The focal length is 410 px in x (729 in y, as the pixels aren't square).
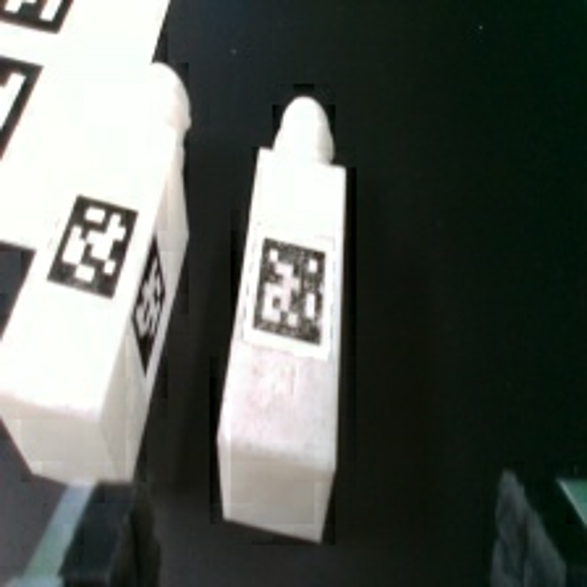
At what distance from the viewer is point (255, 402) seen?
0.11 metres

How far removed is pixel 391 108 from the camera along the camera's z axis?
0.20 m

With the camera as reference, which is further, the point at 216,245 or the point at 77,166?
the point at 216,245

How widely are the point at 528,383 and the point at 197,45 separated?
16.6 centimetres

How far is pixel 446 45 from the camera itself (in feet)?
0.72

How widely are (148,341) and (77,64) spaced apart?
0.343 feet

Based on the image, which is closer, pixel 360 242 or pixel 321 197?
pixel 321 197

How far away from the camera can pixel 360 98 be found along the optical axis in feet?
0.66

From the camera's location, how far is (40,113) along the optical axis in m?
0.18

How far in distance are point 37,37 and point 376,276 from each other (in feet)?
0.55

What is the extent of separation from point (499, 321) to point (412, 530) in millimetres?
63

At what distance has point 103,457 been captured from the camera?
11.2 centimetres

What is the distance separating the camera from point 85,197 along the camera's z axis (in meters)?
0.12

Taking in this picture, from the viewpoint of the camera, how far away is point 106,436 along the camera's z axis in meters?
0.11

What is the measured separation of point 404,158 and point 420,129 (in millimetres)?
15

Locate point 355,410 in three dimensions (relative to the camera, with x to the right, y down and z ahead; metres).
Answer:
(0.020, 0.023, 0.142)

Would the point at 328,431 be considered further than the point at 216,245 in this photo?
No

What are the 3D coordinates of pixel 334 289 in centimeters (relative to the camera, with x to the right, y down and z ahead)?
(1.1, 0.0, 12.1)

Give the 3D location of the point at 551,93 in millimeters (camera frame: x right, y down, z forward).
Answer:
(131, -57, 214)

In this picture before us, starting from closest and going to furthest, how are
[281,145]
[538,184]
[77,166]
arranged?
[77,166] < [281,145] < [538,184]

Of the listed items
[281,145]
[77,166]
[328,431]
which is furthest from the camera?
[281,145]

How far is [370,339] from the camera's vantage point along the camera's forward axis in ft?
0.50

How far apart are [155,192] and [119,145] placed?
17 mm
